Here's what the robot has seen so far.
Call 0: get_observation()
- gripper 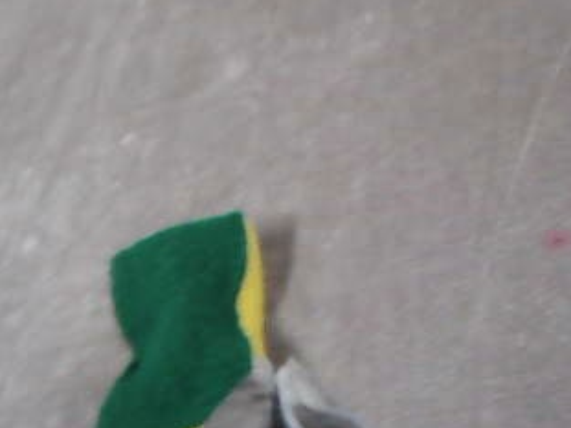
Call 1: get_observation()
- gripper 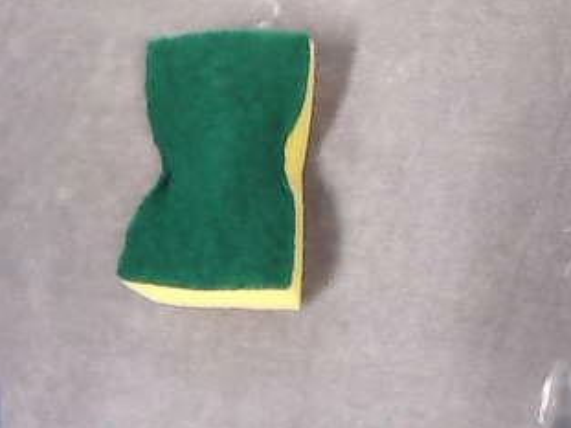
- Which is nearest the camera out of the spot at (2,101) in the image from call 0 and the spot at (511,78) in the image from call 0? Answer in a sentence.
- Out of the spot at (2,101) in the image from call 0 and the spot at (511,78) in the image from call 0, closest to the camera is the spot at (511,78) in the image from call 0.
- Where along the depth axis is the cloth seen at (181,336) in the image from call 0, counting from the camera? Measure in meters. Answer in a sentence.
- Looking through the camera, the cloth seen at (181,336) in the image from call 0 is about 0.316 m away.
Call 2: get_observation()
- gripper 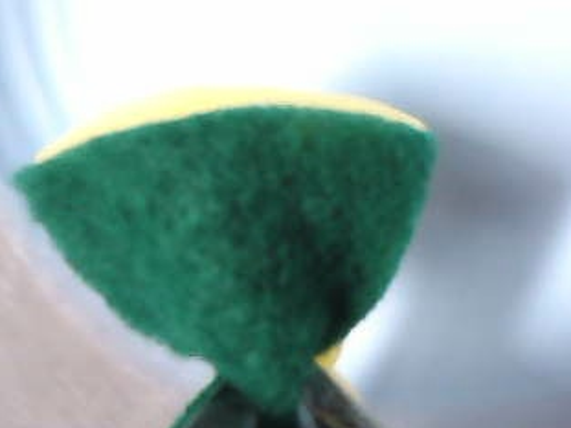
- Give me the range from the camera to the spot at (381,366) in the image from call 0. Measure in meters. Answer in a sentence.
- Relative to the camera, the spot at (381,366) in the image from call 0 sits at a depth of 0.308 m.
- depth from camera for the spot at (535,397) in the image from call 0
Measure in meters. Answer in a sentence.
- The estimated depth of the spot at (535,397) in the image from call 0 from the camera is 0.274 m.
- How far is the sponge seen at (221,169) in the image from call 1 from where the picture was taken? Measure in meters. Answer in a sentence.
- The depth of the sponge seen at (221,169) in the image from call 1 is 0.302 m.
